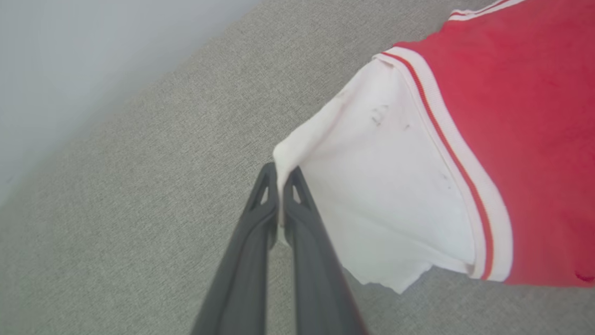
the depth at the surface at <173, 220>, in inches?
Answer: About 8.0 inches from the camera.
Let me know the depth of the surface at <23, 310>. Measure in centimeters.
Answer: Looks like 20.7 centimeters.
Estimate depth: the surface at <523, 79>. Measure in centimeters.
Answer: Looks like 16.3 centimeters.
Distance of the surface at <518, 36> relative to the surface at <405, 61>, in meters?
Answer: Straight line: 0.097 meters.
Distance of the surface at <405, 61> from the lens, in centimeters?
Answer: I'd say 15.3 centimeters.
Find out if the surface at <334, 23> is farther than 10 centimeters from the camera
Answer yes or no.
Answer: yes
